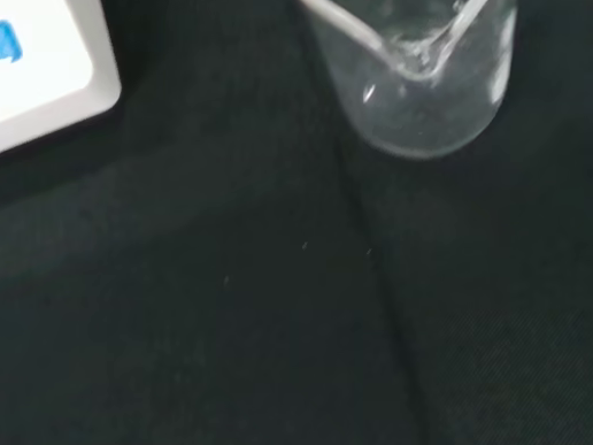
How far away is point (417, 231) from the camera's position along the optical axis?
0.687ft

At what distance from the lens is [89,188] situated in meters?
0.24

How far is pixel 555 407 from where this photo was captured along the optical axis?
18.7cm

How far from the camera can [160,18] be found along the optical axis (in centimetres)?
25.4

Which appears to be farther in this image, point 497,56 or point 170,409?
point 170,409

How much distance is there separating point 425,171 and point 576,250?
0.158 feet

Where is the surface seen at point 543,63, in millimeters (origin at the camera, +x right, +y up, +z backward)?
(76, 49, -217)

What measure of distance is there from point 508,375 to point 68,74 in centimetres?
16.2

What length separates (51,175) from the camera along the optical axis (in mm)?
244

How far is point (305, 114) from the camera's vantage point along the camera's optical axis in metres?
0.23

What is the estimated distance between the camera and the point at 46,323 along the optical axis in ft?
0.74

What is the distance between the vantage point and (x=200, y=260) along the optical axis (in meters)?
0.22

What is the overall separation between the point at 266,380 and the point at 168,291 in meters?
0.04

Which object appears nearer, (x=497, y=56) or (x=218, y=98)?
(x=497, y=56)

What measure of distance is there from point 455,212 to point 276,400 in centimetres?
7.6

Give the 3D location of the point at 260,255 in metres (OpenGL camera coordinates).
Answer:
(-0.011, -0.010, -0.218)

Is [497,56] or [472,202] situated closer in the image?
[497,56]

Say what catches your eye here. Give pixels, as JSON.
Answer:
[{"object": "beaker", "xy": [415, 51]}]
